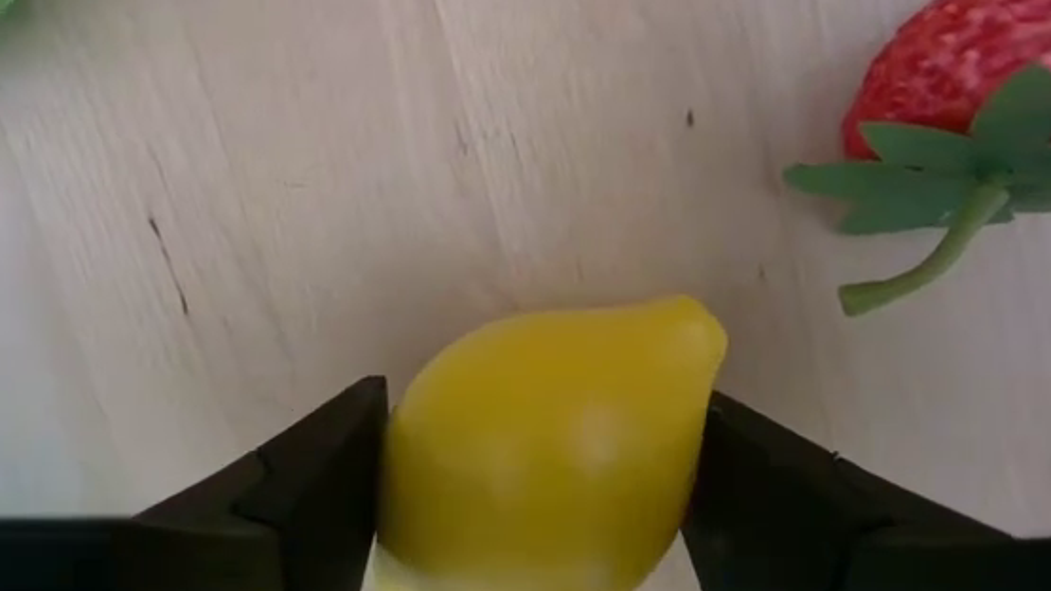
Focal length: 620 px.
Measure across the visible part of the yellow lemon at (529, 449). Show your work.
Actual span ~ 4.2 cm
Opposite edges: (389, 417), (692, 488)
Span in pixels = sqrt((692 - 389)**2 + (488 - 417)**2) = 311 px
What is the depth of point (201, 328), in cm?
11.5
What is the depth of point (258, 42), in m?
0.11
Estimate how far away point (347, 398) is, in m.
0.09
